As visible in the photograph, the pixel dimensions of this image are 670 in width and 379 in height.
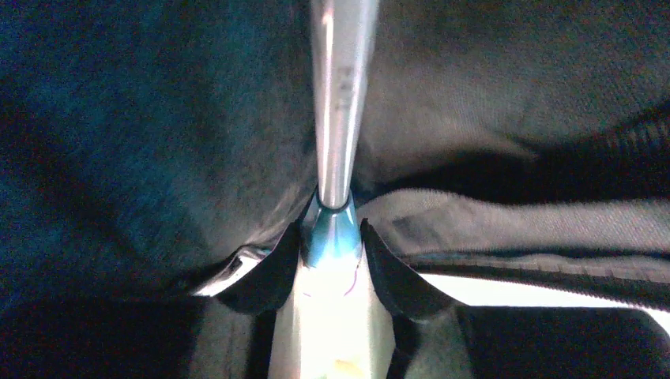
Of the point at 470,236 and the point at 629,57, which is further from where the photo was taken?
the point at 470,236

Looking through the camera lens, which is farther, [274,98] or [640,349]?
[274,98]

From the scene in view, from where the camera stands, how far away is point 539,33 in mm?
83

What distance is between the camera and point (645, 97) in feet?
0.251

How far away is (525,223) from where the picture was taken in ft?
0.372

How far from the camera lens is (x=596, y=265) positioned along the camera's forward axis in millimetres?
102

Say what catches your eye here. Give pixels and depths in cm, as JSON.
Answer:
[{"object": "racket", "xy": [336, 237], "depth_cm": 12.0}]

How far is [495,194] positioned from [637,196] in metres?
0.040

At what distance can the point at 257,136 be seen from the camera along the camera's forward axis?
0.125 metres

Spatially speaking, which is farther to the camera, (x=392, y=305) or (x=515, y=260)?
(x=515, y=260)

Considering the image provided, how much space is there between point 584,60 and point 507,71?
0.018 metres

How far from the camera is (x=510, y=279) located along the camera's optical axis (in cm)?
13.2

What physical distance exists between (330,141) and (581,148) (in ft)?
0.225

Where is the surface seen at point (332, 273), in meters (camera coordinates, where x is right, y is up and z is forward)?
(-0.002, -0.033, 0.134)

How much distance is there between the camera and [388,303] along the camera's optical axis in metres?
0.074

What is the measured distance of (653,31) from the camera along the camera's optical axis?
7.0cm

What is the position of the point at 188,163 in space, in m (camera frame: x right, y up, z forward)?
(-0.048, 0.008, 0.109)

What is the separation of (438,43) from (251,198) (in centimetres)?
9.0
